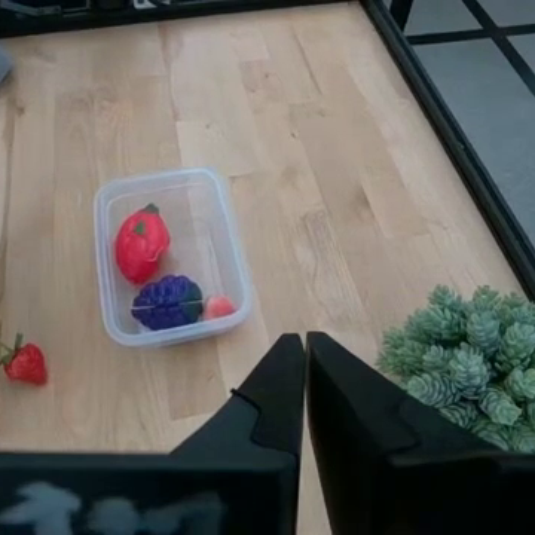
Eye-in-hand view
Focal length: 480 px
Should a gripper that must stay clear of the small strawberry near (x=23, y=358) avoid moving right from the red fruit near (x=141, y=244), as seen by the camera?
no

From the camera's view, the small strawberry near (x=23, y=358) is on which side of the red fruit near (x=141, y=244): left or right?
left

